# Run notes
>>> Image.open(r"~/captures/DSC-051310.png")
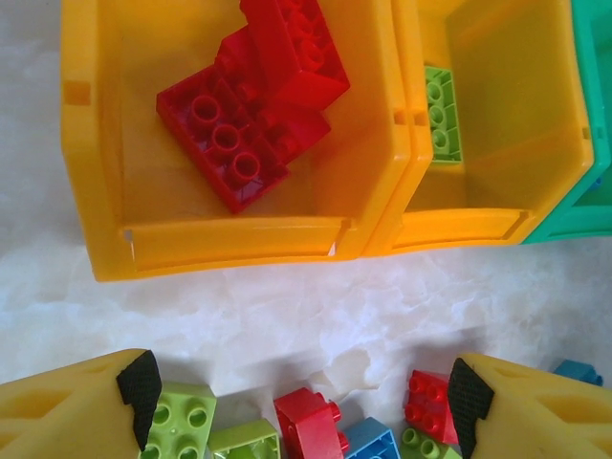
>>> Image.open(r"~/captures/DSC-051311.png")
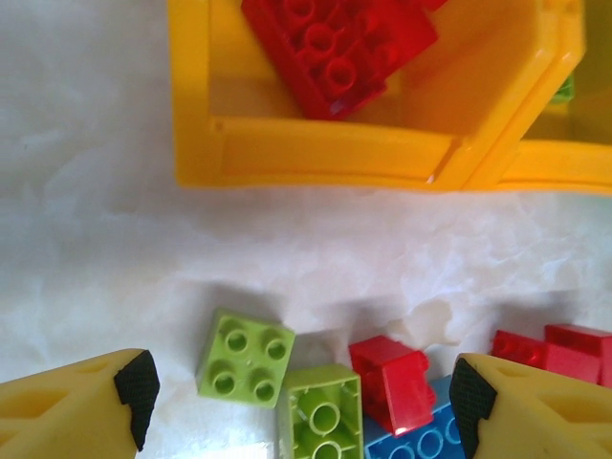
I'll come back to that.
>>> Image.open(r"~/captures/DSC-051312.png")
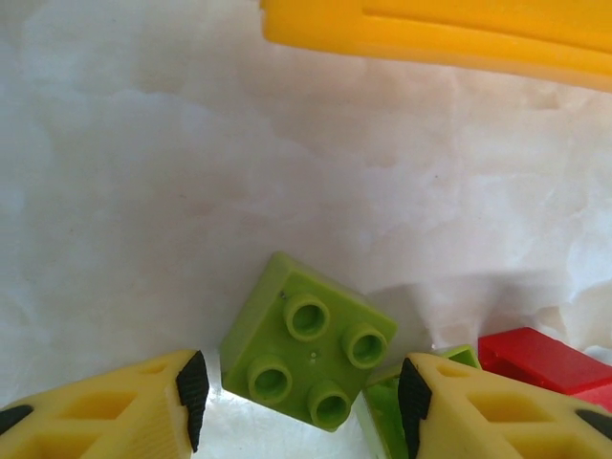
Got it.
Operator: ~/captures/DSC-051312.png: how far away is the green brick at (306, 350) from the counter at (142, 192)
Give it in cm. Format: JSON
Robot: {"result_cm": 5.4}
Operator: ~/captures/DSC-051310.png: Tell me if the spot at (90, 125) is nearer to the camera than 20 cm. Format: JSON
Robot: {"result": true}
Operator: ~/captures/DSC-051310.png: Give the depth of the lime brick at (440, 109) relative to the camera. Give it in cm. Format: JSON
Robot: {"result_cm": 24.5}
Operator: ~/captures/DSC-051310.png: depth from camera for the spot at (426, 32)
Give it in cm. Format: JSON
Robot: {"result_cm": 26.3}
